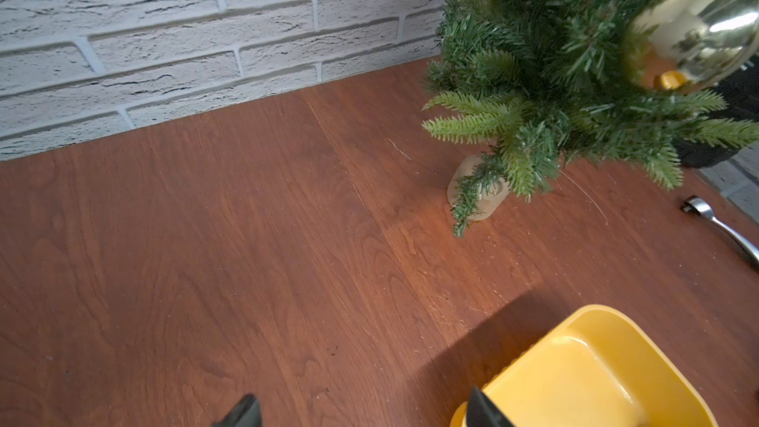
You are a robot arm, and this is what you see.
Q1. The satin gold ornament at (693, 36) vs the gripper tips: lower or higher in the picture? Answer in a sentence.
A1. In the picture, the satin gold ornament at (693, 36) appears higher than the gripper tips.

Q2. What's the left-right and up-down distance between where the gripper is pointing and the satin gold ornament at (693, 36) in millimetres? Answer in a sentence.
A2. Move 166 mm to the right and 105 mm up to align with the satin gold ornament at (693, 36).

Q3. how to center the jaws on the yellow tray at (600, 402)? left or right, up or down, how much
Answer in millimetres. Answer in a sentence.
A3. Translate 272 mm to the right and 226 mm down.

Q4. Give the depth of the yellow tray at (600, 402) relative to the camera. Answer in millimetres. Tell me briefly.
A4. Estimated at 339 mm.

